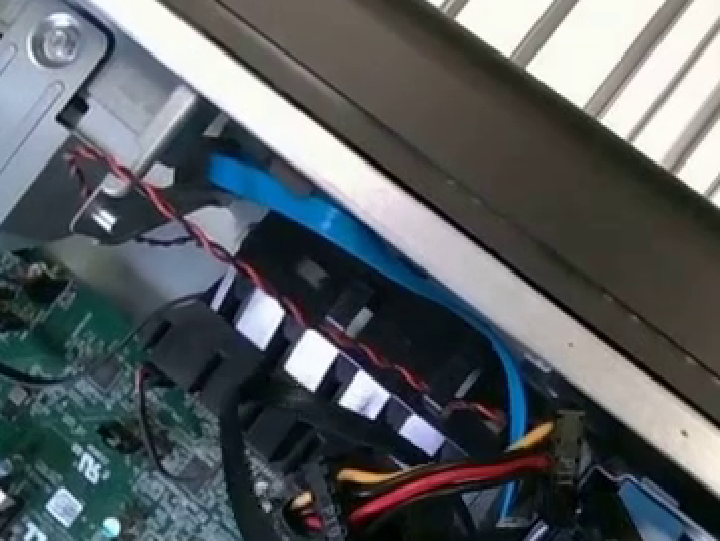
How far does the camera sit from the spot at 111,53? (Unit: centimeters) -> 27 centimeters
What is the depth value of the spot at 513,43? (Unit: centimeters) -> 35 centimeters
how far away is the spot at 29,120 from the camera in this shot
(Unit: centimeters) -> 27 centimeters
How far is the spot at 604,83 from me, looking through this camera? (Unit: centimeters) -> 33 centimeters
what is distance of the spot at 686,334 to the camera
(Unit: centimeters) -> 15 centimeters
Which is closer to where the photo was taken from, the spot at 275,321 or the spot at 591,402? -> the spot at 591,402
